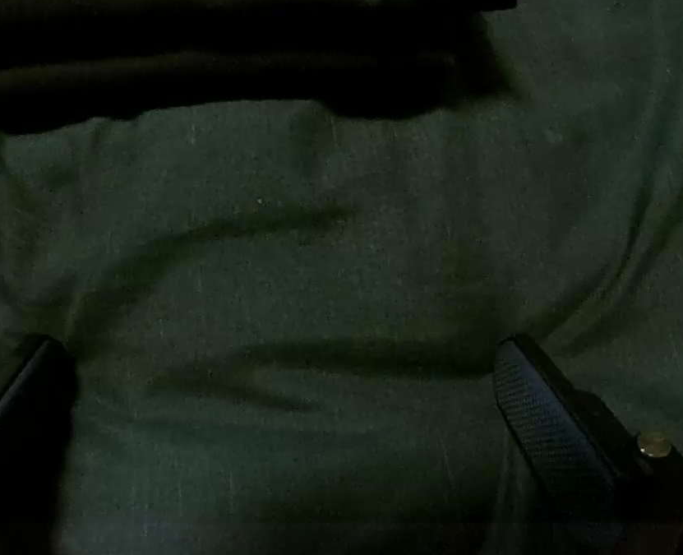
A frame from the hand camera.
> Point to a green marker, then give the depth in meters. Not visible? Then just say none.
none
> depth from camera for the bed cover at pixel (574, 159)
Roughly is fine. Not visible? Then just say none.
Approx. 0.11 m.
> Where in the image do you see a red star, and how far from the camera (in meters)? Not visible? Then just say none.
none
